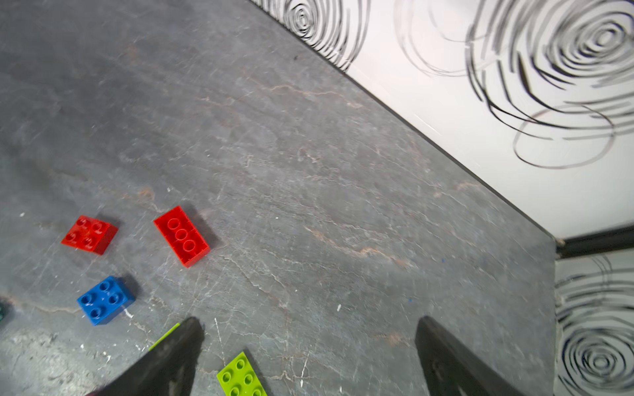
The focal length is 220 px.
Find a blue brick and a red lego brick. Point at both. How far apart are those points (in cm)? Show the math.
Blue brick: pixel (104, 301), depth: about 22.3 cm
Red lego brick: pixel (186, 241), depth: about 26.2 cm
Difference across the image: about 7.9 cm
Depth difference = 26.2 - 22.3 = 3.9 cm
Distance = sqrt(difference across the image^2 + depth difference^2) = sqrt(7.9^2 + 3.9^2) = 8.8 cm
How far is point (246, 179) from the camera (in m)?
0.337
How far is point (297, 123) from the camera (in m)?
0.408
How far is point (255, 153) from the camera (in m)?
0.359
